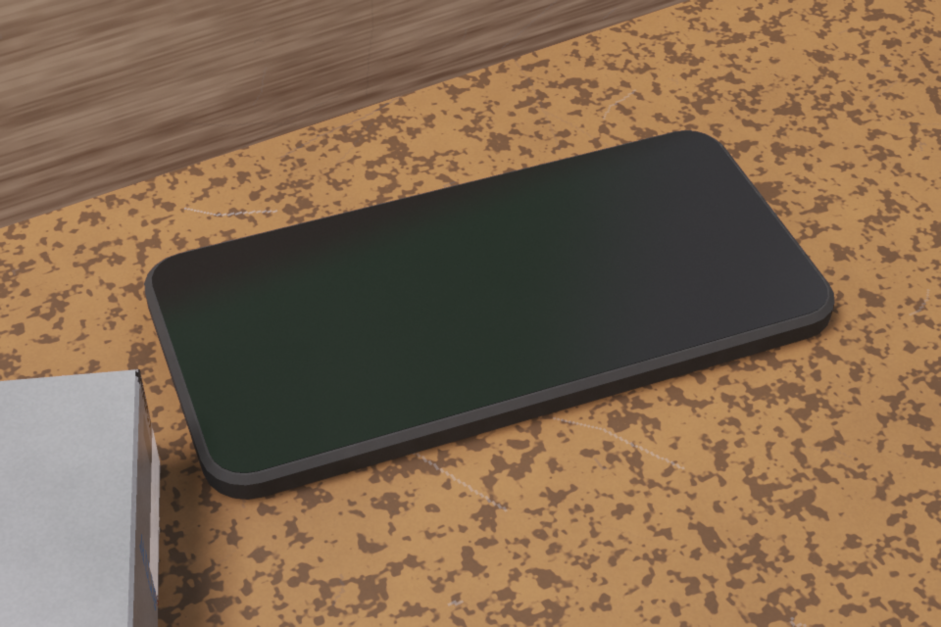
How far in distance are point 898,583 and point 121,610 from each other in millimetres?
157

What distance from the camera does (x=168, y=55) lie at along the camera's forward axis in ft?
1.714

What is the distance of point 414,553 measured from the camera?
322 mm

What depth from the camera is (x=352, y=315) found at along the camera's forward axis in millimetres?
357

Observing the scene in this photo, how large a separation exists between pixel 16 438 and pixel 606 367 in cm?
12.9

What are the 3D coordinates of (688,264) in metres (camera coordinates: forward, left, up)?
(0.371, -0.053, 0.012)

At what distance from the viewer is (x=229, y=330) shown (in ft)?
1.160

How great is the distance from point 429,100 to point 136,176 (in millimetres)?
165

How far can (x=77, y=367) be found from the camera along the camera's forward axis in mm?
356

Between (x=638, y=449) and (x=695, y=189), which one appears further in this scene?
(x=695, y=189)

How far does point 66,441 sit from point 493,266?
0.115 metres

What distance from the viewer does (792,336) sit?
360 millimetres

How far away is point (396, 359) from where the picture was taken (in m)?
0.348

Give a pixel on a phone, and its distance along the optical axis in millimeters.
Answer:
(473, 309), 359 millimeters

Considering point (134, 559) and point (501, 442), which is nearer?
point (134, 559)

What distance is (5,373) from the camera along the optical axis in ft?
1.163

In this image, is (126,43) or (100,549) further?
(126,43)

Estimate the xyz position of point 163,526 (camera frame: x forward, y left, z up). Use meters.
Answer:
(0.325, 0.065, -0.045)
